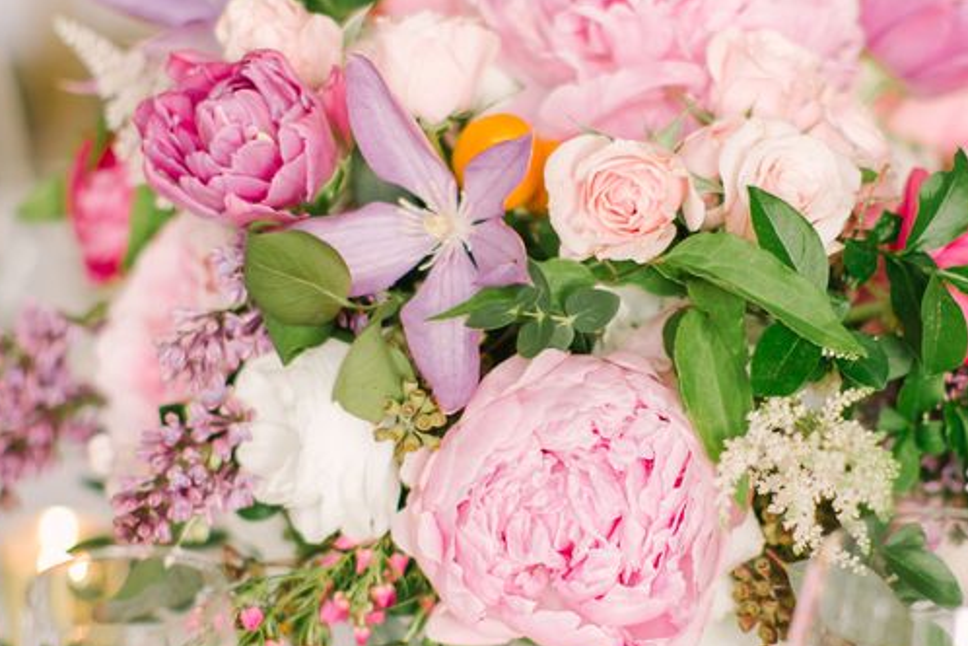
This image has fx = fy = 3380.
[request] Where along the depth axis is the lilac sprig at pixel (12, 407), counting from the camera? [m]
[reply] around 1.102m
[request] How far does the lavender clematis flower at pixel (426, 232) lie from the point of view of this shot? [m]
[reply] around 0.970m
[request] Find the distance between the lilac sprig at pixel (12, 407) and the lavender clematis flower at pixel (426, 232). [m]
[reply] around 0.200m
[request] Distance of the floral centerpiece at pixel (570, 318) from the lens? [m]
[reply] around 0.965m
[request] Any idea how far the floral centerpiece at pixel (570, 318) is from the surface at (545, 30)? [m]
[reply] around 0.111m
